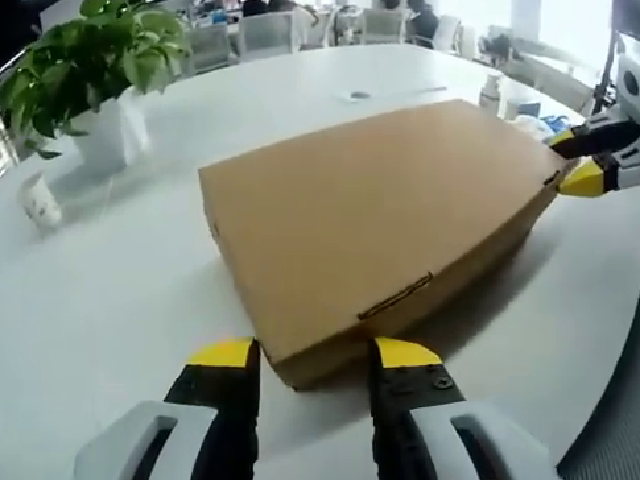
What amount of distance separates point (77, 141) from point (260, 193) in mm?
419

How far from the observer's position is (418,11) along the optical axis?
2.21 m

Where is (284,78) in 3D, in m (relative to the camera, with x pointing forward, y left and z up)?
(0.630, 0.089, 0.414)

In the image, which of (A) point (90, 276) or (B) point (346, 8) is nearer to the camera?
(A) point (90, 276)

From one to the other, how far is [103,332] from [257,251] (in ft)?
0.66

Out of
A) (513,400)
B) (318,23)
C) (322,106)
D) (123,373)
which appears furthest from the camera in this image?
(318,23)

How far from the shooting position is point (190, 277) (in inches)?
9.41

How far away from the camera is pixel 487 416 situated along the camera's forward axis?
0.05 meters

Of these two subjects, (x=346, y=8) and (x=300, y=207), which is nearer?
(x=300, y=207)

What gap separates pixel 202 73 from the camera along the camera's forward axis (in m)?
2.39

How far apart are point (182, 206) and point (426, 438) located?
0.33m

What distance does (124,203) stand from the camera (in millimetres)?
321

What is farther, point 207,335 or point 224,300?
point 224,300

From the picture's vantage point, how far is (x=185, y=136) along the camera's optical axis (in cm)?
44.2

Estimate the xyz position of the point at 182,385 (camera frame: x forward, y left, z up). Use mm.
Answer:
(71, 42, -46)

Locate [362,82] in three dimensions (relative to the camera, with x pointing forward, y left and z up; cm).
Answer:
(58.0, -10.3, 36.8)

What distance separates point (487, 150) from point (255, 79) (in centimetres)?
66.4

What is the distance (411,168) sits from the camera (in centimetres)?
17.6

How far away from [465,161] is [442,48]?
358.1 cm

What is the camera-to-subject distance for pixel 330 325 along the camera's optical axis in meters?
0.11

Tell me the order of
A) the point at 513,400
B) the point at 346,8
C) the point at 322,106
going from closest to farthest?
the point at 513,400
the point at 322,106
the point at 346,8

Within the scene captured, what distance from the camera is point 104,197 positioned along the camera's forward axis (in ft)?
1.11

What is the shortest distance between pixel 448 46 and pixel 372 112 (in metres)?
3.37
